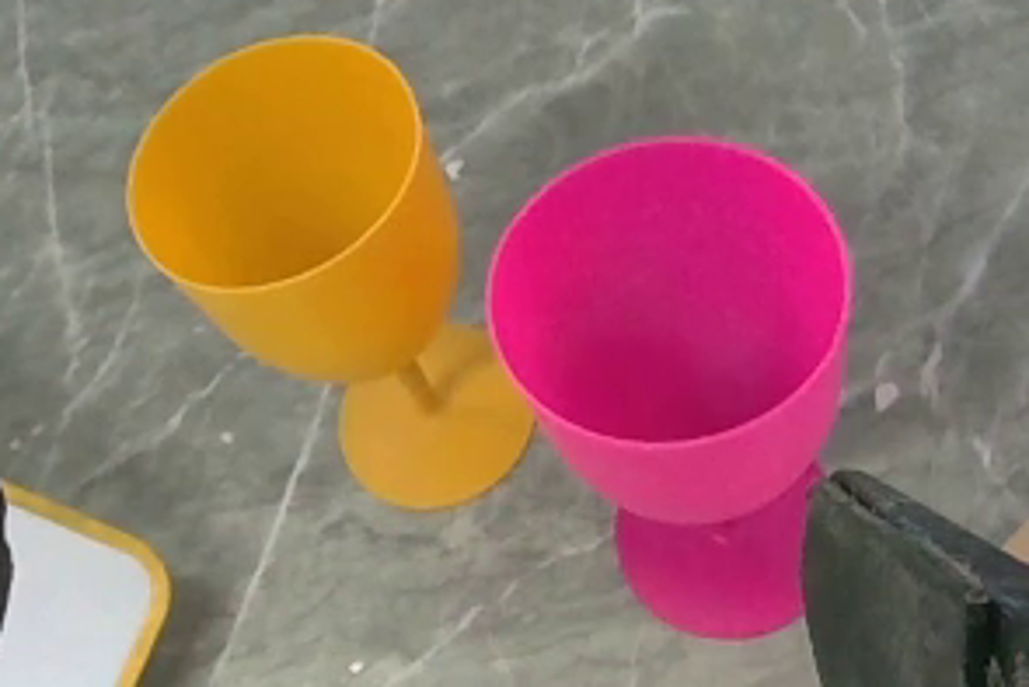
> is the orange plastic goblet at (284, 183) thinner than 1.1 inches across
no
> Now find how far the orange plastic goblet at (284, 183) is from the pink plastic goblet at (674, 287). Report lengths in inches. Number only.
5.0
> Width of the pink plastic goblet at (674, 287) please. Report lengths in inches. Number only.
2.9
